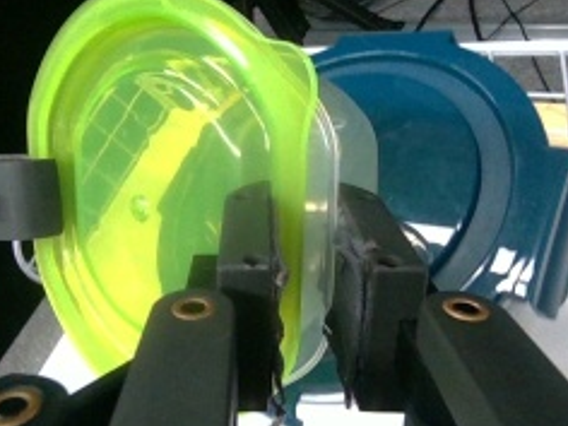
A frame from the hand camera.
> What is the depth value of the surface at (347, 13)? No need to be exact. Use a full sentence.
The surface at (347, 13) appears at a camera distance of 1.62 meters.
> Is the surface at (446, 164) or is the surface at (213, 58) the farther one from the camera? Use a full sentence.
Checking the surface at (446, 164) against the surface at (213, 58), the farther from the camera turns out to be the surface at (446, 164).
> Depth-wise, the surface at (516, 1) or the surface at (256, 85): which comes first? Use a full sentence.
Of the surface at (516, 1) and the surface at (256, 85), nearest the camera position is the surface at (256, 85).
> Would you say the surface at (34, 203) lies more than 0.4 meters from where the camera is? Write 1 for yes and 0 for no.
0
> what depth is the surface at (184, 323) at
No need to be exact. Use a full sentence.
Along the camera's viewing axis, the surface at (184, 323) is 0.06 meters out.
